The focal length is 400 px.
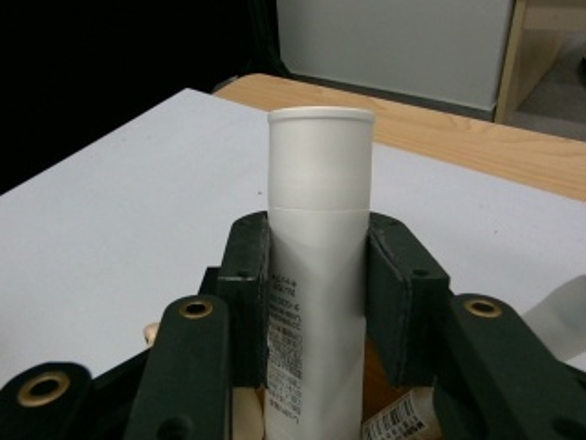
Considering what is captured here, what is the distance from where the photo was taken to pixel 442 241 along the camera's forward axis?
236 millimetres

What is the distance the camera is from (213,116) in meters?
0.40

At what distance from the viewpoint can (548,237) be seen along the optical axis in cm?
22.5

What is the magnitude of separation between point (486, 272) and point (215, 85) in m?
1.36

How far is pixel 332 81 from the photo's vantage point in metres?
1.58

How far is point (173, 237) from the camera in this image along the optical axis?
0.919ft

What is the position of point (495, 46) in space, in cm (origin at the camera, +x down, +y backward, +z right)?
(-50.3, -116.8, 58.7)

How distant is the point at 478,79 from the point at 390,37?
0.32 metres

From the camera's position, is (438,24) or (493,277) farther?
(438,24)

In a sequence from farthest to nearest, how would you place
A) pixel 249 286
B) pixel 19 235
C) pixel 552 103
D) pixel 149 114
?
1. pixel 552 103
2. pixel 149 114
3. pixel 19 235
4. pixel 249 286

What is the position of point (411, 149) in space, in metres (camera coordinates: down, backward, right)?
(-0.060, -0.341, 0.100)

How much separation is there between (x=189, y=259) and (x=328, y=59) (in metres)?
1.44

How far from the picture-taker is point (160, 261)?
0.27 meters

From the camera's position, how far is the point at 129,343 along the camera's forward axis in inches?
8.65

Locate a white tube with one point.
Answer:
(319, 239)

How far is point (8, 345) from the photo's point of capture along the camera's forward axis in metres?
0.23

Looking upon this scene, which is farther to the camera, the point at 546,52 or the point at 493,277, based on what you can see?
the point at 546,52

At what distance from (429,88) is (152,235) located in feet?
4.28
